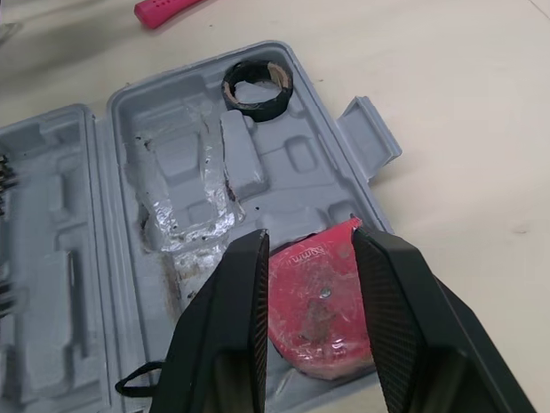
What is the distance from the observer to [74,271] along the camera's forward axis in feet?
0.565

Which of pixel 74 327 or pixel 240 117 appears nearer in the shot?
pixel 74 327

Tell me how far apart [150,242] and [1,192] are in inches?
4.14

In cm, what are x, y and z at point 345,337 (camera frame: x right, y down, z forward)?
(2.7, 5.0, 13.4)

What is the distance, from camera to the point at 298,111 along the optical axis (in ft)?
0.686

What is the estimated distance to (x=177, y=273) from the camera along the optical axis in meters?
0.173

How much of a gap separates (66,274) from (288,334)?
112 mm

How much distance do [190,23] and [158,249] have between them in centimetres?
20.9

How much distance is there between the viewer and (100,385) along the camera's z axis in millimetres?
142

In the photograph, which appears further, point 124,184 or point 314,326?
point 124,184

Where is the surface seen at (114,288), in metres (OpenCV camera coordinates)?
(-0.075, 0.039, 0.164)

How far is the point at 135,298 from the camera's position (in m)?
0.160

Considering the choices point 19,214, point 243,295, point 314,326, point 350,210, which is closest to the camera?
point 243,295

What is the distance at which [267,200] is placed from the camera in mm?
184

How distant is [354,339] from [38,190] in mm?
196

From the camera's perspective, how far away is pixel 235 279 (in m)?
0.071

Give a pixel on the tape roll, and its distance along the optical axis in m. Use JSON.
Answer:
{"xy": [258, 85], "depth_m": 0.228}

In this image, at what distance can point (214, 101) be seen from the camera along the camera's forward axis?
0.229 m

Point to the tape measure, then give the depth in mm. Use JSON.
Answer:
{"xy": [316, 299], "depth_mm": 145}
